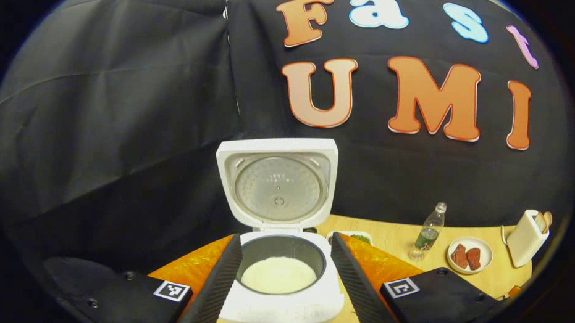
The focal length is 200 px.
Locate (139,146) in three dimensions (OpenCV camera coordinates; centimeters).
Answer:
(-49.5, -5.7, 52.6)

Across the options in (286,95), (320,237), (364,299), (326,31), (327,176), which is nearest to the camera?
(364,299)

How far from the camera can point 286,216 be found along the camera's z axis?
1.515 feet

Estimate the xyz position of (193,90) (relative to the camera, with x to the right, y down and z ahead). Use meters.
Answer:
(-0.401, -0.346, 0.722)

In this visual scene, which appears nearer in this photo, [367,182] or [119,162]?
[119,162]

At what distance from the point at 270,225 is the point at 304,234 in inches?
3.50

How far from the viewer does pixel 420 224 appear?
64.6 centimetres

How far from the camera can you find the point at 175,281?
2.73 inches

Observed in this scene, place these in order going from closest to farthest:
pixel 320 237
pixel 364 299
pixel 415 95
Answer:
pixel 364 299 → pixel 320 237 → pixel 415 95

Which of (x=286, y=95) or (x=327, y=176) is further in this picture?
(x=286, y=95)

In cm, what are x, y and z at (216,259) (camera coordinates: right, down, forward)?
(-4.3, 6.8, 10.1)

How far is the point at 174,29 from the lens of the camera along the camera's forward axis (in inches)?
22.23

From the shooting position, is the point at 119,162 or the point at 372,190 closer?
the point at 119,162

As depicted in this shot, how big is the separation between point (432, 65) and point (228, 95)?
3.068ft

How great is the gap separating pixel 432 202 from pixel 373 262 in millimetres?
717

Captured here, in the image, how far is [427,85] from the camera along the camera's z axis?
1.633ft

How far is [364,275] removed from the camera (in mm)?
82

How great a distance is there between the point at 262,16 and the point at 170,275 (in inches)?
44.42

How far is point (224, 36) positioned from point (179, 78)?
46.1 cm

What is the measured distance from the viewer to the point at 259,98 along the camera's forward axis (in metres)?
0.953

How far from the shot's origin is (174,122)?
0.657 metres

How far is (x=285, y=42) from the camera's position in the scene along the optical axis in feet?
2.432

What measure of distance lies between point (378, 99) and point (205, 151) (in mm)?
750
